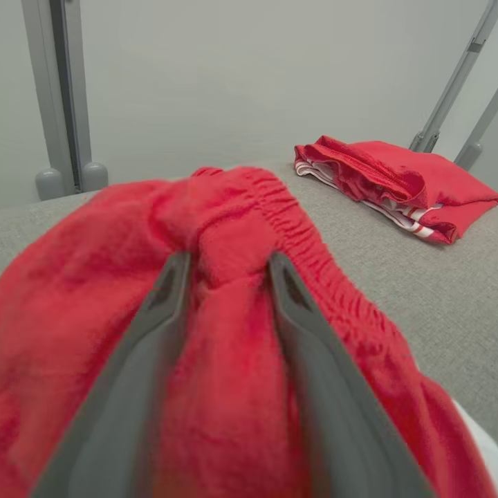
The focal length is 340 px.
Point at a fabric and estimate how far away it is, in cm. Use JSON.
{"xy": [405, 182], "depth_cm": 32.2}
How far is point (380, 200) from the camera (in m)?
0.33
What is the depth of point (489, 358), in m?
0.22
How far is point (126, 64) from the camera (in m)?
0.48
